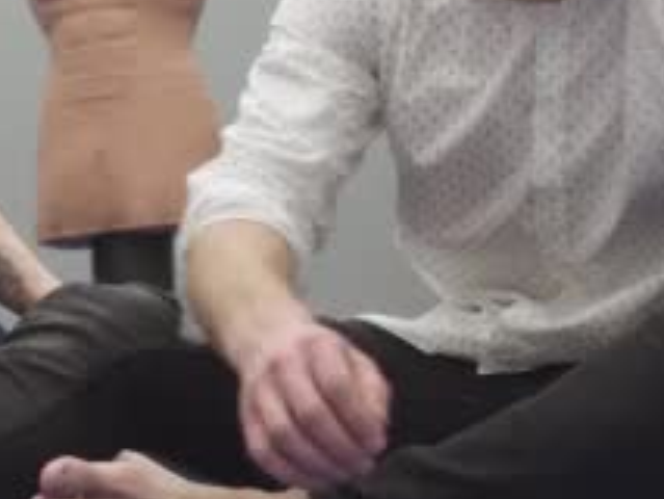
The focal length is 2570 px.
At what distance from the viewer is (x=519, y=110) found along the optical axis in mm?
1603

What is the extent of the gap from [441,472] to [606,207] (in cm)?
22

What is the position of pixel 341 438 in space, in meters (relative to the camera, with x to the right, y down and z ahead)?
(0.00, 0.09, 1.21)

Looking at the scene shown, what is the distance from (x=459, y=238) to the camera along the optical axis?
5.43 feet

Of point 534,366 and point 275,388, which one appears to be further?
point 534,366

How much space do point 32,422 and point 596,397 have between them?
317mm

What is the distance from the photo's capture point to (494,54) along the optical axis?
1.60m

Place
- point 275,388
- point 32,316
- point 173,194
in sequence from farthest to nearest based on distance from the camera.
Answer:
point 173,194
point 32,316
point 275,388

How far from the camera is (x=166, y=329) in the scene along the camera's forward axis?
4.93 ft

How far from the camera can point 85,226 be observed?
2816 millimetres

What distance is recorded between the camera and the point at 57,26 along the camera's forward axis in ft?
9.46

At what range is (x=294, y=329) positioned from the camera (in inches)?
50.8

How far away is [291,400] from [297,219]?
362 mm

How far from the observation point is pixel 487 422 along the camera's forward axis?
1.48m

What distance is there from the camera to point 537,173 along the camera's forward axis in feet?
5.24

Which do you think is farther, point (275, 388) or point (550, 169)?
point (550, 169)

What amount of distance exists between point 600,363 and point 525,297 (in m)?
0.21

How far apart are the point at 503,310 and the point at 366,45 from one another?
0.19m

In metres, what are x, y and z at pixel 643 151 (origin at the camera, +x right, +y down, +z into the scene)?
(0.19, -0.06, 1.58)

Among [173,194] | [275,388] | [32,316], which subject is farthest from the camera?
[173,194]

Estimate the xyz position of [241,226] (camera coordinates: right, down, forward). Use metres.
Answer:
(-0.05, -0.01, 1.53)

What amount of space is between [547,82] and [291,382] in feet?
1.38
